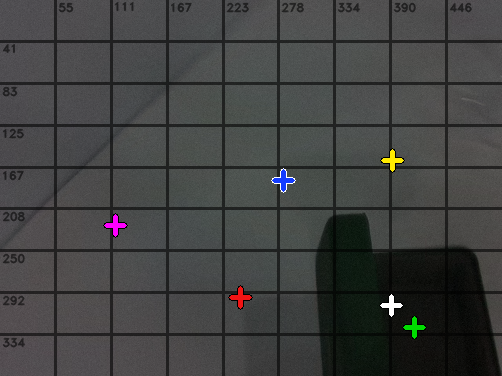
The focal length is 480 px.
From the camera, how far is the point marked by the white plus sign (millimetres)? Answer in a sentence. The point marked by the white plus sign sits 310mm from the camera.
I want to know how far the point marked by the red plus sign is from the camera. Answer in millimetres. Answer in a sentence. The photo places the point marked by the red plus sign at a depth of 324mm.
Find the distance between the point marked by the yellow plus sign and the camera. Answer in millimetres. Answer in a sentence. The distance between the lens and the point marked by the yellow plus sign is 368mm.
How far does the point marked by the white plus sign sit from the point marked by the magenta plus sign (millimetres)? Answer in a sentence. From the point marked by the magenta plus sign to the point marked by the white plus sign it is 205mm.
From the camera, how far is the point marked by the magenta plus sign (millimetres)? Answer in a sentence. Relative to the camera, the point marked by the magenta plus sign sits at a depth of 362mm.
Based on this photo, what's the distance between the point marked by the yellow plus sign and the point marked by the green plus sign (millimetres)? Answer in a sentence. Taking depth into account, the point marked by the yellow plus sign and the point marked by the green plus sign are 127mm apart.
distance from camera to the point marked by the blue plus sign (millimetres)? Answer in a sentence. The scene depth at the point marked by the blue plus sign is 369mm.
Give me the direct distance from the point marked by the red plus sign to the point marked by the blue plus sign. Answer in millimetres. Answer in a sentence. A string stretched from the point marked by the red plus sign to the point marked by the blue plus sign would measure 98mm.
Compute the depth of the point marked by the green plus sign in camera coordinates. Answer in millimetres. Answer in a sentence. The point marked by the green plus sign lies at roughly 303mm from the camera.
